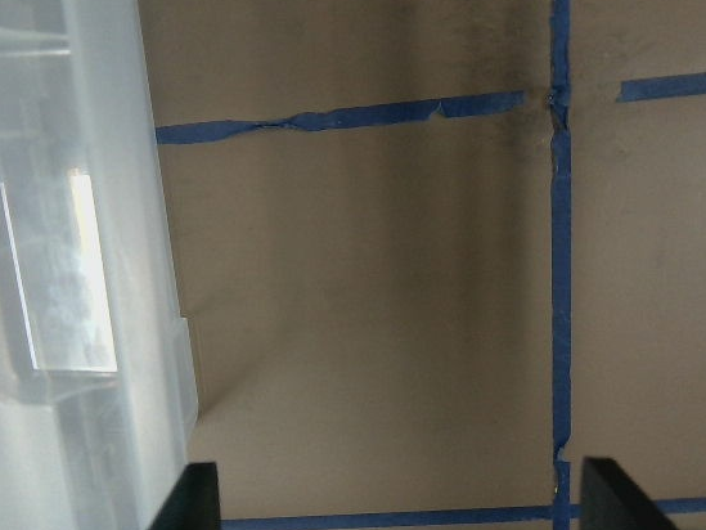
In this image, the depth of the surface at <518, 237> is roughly 31.3 centimetres.
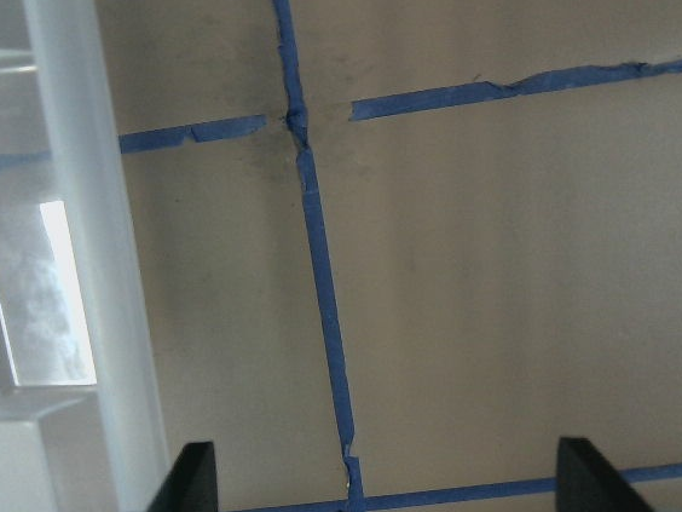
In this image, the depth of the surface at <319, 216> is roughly 31.1 centimetres.
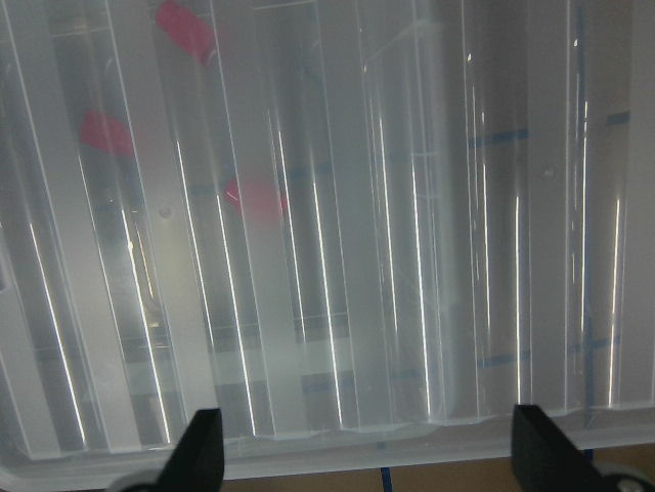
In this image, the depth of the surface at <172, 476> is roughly 11.0 centimetres.
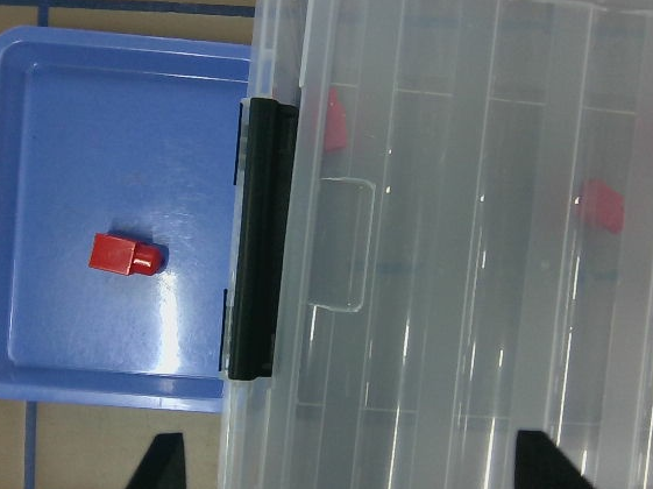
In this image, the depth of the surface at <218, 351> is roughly 50.9 centimetres.
